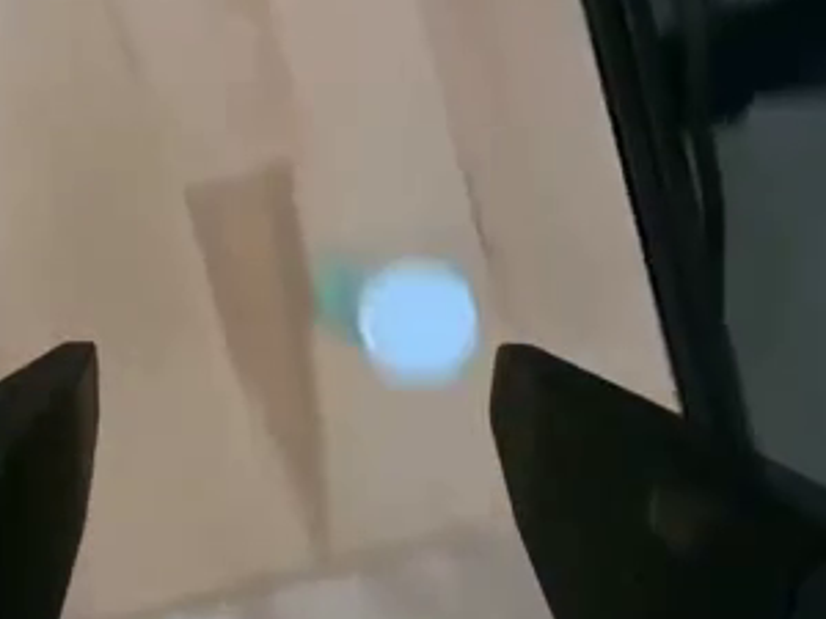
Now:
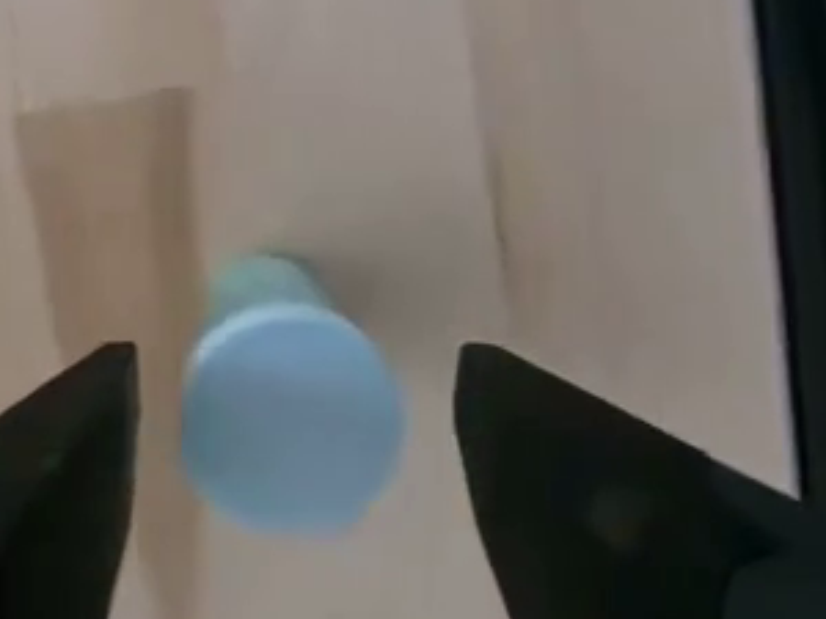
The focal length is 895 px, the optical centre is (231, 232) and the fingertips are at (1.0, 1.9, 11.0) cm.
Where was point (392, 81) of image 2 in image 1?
[407, 143]
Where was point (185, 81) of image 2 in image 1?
[285, 156]
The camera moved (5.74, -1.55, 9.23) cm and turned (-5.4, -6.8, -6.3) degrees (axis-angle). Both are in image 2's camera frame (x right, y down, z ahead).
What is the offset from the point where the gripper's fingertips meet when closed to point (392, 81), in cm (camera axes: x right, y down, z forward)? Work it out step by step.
Same point in image 1: (407, 143)
Lens distortion: small
Without the rotation = (407, 143) rotated by (5.4, 6.8, 6.3) degrees = (538, 79)
Parallax in x = 538 - 392 = 146 px
Pixels from centre = 538 - 231 = 307 px
Depth = (focal length * move right - pixels from centre * move ahead) / parallax = (895 * 5.74 - 307 * 9.23) / 146 = (5137.3 - 2833.61) / 146 = 2303.69 / 146 = 15.8 cm
Right of the camera = (x - centre x) * depth / focal length = (392 - 231) * 15.8 / 895 = 2.8 cm
Down from the camera = (y - centre y) * depth / focal length = (81 - 232) * 15.8 / 895 = -2.7 cm
From the fingertips = (right, down, depth) - fingertips = (2.8, -2.7, 15.8) - (1.0, 1.9, 11.0) = (1.8, -4.6, 4.8) cm
Between the fingers? no
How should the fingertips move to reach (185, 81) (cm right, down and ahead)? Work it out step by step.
Same point in image 1: (285, 156)
Lens distortion: small
Without the rotation = (285, 156) rotated by (5.4, 6.8, 6.3) degrees = (407, 81)
Parallax in x = 407 - 185 = 222 px
Pixels from centre = 407 - 231 = 176 px
Depth = (focal length * move right - pixels from centre * move ahead) / parallax = (895 * 5.74 - 176 * 9.23) / 222 = (5137.3 - 1624.48) / 222 = 3512.82 / 222 = 15.8 cm
Right of the camera = (x - centre x) * depth / focal length = (185 - 231) * 15.8 / 895 = -0.8 cm
Down from the camera = (y - centre y) * depth / focal length = (81 - 232) * 15.8 / 895 = -2.7 cm
From the fingertips = (right, down, depth) - fingertips = (-0.8, -2.7, 15.8) - (1.0, 1.9, 11.0) = (-1.8, -4.6, 4.8) cm
Between the fingers? no
